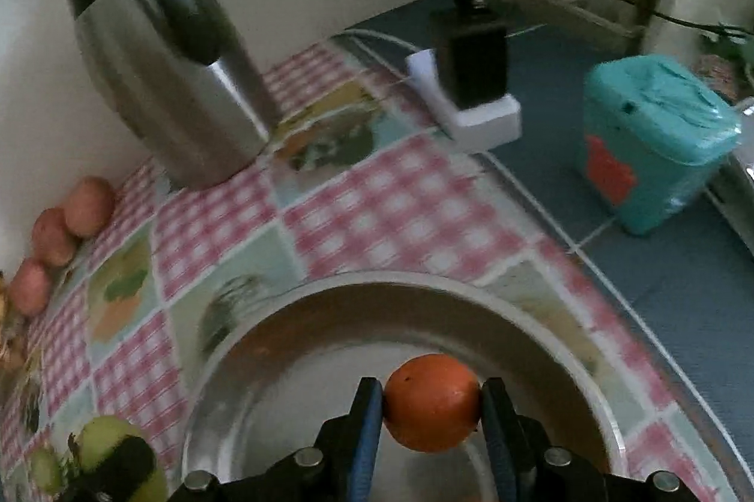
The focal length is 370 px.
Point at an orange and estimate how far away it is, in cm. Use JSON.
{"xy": [430, 408], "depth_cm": 11.7}
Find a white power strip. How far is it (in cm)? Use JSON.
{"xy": [484, 126], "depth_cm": 23.1}
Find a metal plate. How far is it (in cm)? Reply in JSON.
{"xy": [290, 367], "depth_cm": 19.9}
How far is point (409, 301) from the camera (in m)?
0.185
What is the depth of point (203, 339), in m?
0.225
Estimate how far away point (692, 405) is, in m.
0.160
